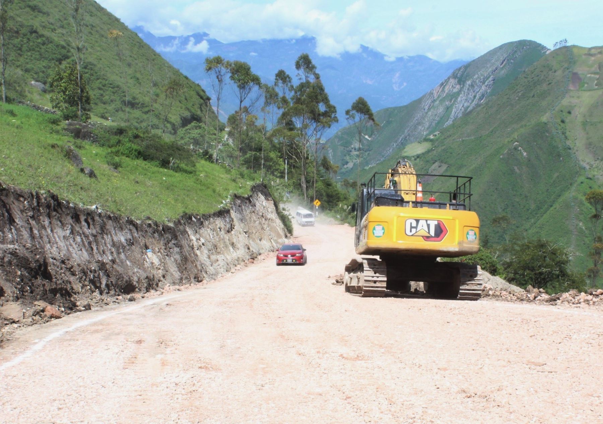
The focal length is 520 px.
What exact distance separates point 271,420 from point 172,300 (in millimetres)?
10258

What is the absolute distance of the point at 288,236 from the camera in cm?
5019

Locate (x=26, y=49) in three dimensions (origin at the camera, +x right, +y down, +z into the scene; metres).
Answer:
(-39.10, -23.09, 74.12)

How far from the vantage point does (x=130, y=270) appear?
17.6 meters

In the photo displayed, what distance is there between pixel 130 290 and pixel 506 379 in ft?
43.4

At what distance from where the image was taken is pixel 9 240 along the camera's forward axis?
12891 mm

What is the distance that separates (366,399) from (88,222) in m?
13.5

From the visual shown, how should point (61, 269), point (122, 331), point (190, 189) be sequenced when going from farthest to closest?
1. point (190, 189)
2. point (61, 269)
3. point (122, 331)

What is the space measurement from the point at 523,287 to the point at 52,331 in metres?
27.8

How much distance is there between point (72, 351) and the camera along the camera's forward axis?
7.83 m

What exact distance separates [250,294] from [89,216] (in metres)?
5.87

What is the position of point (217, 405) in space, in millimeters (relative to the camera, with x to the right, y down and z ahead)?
(-906, 2079, 5598)

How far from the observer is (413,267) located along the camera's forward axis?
48.8 feet

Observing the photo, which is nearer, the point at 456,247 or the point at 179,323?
the point at 179,323

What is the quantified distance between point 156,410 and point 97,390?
1.03 metres

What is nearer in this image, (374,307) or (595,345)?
(595,345)

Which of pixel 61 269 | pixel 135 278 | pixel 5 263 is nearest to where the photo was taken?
pixel 5 263

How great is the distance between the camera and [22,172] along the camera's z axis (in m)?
15.8

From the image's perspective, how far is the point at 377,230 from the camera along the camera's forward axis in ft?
42.4

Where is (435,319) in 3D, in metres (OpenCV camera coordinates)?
(2.60, 2.08, 10.11)

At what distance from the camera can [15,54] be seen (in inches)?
2825

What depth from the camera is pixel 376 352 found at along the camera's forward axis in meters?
7.68

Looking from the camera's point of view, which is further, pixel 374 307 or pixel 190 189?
pixel 190 189
